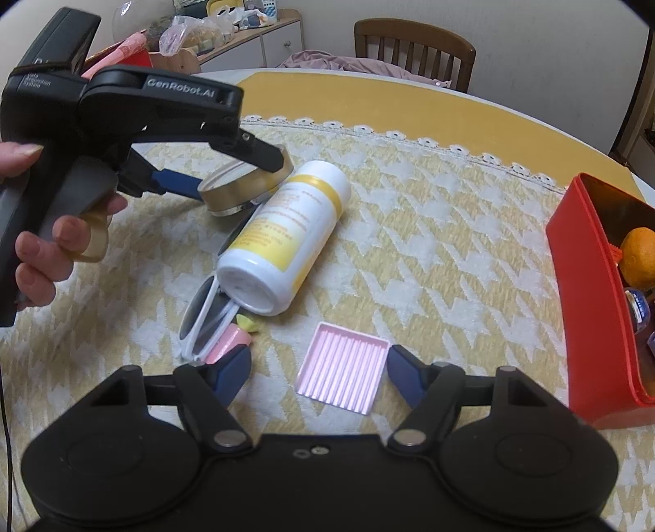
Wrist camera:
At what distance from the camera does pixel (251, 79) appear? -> Depth: 423 millimetres.
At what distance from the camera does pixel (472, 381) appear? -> Depth: 87 millimetres.
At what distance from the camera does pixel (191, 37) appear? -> Depth: 476 millimetres.
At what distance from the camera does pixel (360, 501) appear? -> Depth: 41 millimetres.
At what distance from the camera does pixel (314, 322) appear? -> Depth: 183 millimetres.
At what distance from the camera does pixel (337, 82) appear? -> Depth: 385 millimetres.
